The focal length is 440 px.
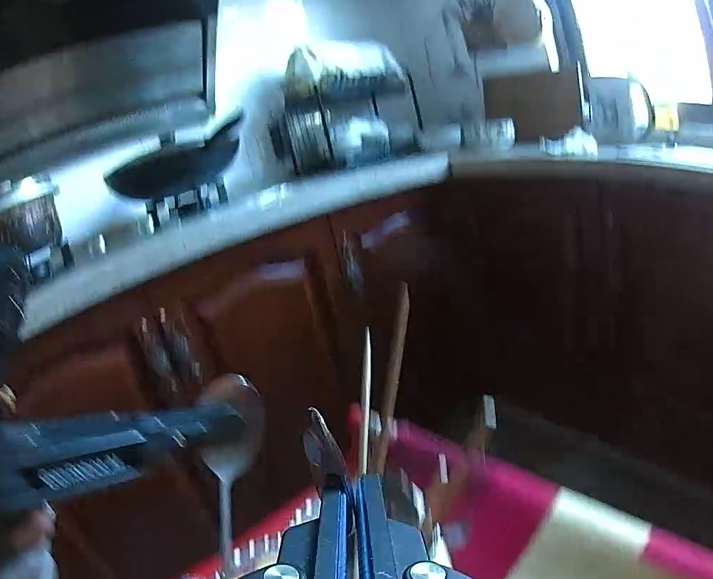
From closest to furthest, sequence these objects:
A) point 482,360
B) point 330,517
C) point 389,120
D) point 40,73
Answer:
point 330,517
point 40,73
point 482,360
point 389,120

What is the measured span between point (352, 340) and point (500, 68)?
3.823 feet

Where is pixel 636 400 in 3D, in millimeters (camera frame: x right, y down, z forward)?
(673, 230, 874)

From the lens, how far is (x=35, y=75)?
0.82 meters

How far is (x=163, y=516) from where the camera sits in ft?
2.42

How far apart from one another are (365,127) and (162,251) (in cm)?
85.7

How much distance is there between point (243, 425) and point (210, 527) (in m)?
0.79

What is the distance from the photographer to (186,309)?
0.74 m

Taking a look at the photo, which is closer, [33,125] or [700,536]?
[700,536]

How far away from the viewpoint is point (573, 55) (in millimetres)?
1265

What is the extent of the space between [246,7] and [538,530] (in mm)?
1593

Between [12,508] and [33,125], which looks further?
[33,125]

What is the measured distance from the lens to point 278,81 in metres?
1.36

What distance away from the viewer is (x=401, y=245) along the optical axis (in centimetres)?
105.1

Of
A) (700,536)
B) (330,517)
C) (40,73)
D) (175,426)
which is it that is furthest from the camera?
(40,73)

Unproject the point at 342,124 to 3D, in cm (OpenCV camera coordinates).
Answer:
(-3.7, -50.9, 128.7)

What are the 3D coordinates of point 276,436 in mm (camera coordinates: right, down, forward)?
(-172, 314, 898)

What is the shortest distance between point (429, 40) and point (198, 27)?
37.32 inches

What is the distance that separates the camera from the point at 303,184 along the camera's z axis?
0.95 meters

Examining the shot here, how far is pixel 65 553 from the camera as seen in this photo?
0.60 meters

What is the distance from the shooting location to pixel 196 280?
74.5 centimetres

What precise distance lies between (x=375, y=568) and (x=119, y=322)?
714mm

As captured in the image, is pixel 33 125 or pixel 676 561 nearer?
pixel 676 561
